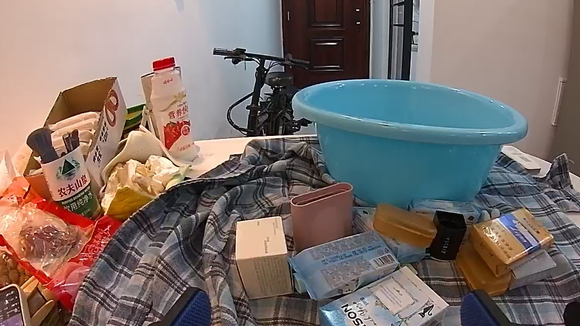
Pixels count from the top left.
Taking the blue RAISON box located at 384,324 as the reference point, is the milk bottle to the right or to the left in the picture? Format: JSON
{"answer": "left"}
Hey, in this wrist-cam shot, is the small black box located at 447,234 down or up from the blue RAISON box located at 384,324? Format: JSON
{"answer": "up"}
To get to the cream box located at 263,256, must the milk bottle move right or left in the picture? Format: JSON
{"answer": "right"}
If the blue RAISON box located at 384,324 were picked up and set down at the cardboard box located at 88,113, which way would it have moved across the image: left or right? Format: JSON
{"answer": "left"}
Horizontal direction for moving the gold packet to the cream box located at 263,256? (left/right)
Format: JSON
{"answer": "left"}
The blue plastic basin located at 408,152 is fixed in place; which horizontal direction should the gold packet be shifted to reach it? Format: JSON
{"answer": "left"}
